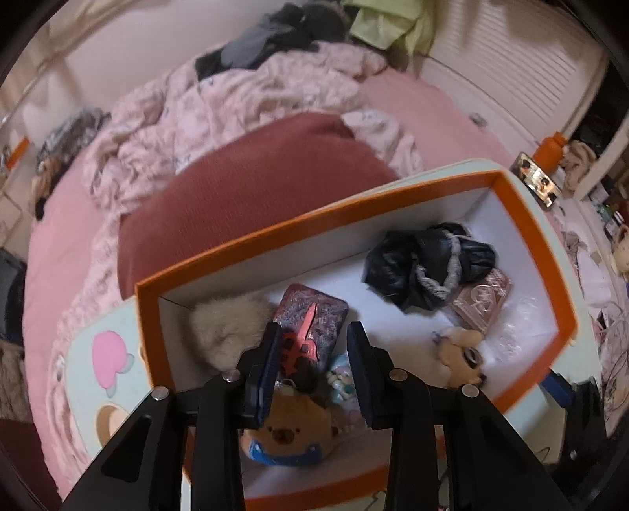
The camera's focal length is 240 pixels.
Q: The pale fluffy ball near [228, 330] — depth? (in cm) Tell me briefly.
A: Looks like 12.0 cm.
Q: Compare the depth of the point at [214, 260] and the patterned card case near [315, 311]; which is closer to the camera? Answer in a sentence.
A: That's the point at [214, 260].
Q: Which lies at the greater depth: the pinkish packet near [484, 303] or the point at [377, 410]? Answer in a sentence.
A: The more distant is the pinkish packet near [484, 303].
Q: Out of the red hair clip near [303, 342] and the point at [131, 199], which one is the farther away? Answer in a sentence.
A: The point at [131, 199] is farther.
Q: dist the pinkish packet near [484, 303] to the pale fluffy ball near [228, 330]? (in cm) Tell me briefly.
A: Somewhere around 15.1 cm.
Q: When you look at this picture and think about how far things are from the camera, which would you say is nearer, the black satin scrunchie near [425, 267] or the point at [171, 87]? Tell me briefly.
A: Closer: the black satin scrunchie near [425, 267]
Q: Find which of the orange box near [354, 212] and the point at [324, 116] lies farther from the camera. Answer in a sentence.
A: The point at [324, 116] is further away.
